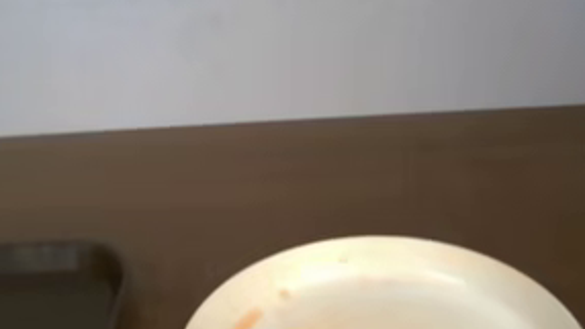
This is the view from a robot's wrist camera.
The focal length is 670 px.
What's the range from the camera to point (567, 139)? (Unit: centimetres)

55.6 cm.

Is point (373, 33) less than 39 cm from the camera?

No.

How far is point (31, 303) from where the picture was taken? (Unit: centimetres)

39.2 cm.

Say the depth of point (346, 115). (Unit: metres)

0.623 m.

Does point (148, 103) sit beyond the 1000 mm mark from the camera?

No.

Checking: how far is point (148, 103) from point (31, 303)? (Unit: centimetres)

26.8 cm.

